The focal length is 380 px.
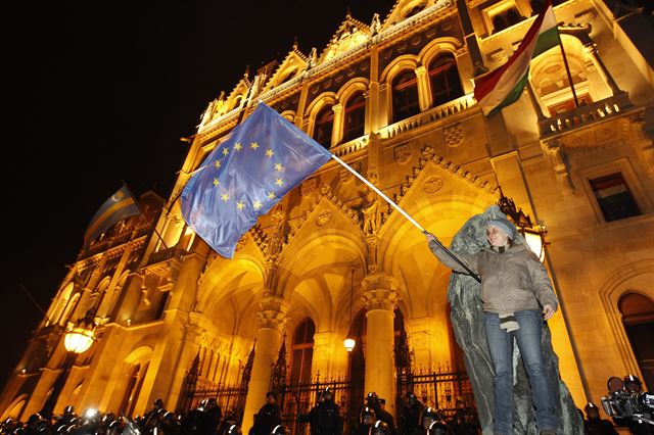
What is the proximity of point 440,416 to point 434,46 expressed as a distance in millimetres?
13731

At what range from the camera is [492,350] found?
3.08 m

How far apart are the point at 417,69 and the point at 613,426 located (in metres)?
13.0

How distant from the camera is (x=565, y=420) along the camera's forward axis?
2836mm

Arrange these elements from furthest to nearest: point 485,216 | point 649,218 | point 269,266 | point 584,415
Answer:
point 269,266
point 649,218
point 584,415
point 485,216

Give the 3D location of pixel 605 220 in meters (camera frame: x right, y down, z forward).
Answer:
(6.04, 0.06, 8.15)

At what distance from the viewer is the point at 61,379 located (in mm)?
17703

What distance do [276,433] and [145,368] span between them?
12.2 m

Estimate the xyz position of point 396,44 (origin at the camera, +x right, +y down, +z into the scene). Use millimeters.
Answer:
(3121, -7722, 16734)

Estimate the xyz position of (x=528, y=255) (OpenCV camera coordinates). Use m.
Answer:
(1.76, 0.33, 3.27)

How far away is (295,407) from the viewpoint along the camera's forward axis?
504 inches

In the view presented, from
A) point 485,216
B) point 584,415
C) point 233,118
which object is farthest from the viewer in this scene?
point 233,118

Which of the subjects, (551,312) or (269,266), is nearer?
(551,312)

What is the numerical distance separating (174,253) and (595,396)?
1412 cm

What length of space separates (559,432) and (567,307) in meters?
5.46

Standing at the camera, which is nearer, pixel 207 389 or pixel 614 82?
pixel 614 82

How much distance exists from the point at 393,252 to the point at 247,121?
5.34m

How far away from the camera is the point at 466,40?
13.3 m

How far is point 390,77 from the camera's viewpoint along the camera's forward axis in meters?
15.9

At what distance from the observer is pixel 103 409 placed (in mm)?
13812

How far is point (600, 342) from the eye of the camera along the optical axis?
6.71 metres

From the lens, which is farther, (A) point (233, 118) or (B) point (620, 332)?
(A) point (233, 118)

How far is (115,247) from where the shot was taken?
23.4 metres
